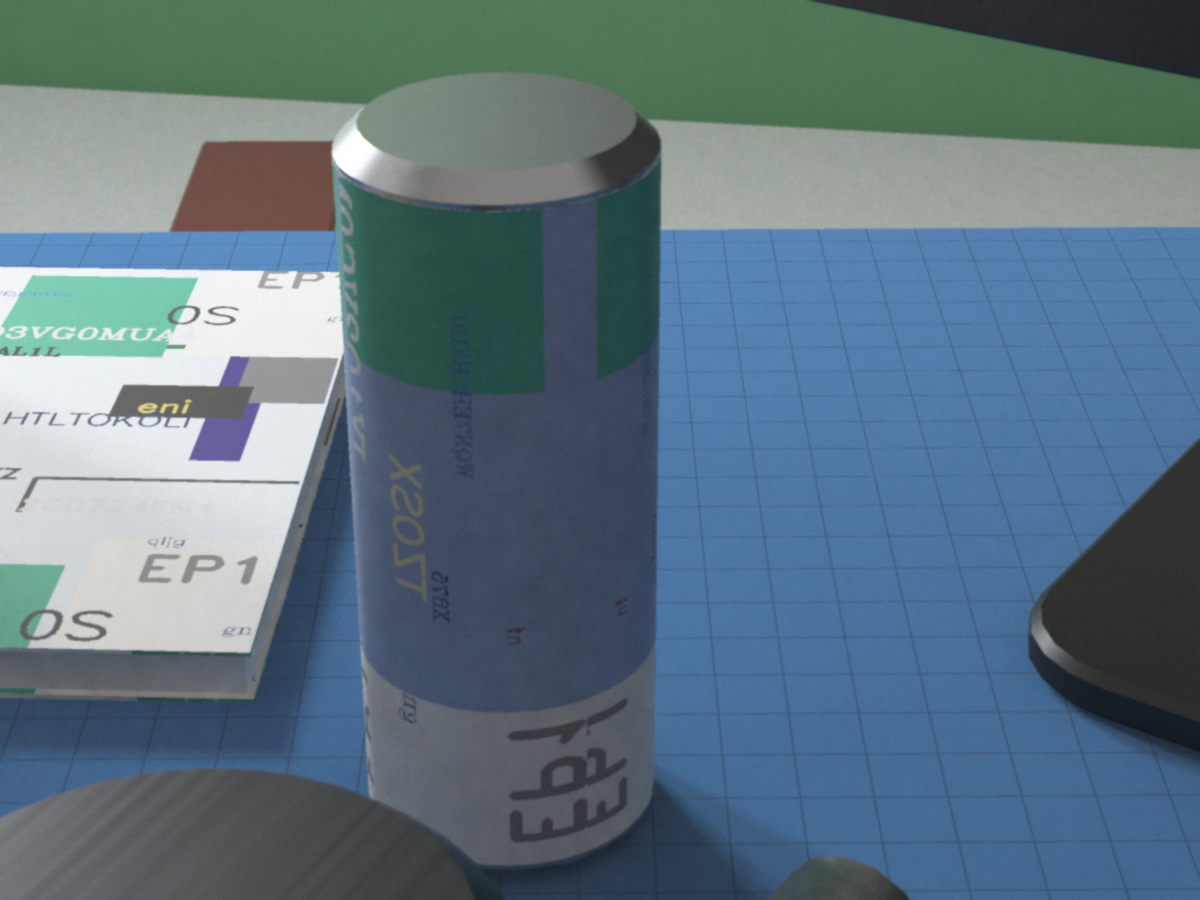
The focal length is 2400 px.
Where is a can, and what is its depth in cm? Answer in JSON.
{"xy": [504, 456], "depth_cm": 38.3}
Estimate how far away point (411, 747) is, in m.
0.417
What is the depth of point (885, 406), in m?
0.589
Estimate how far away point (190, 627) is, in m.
0.478
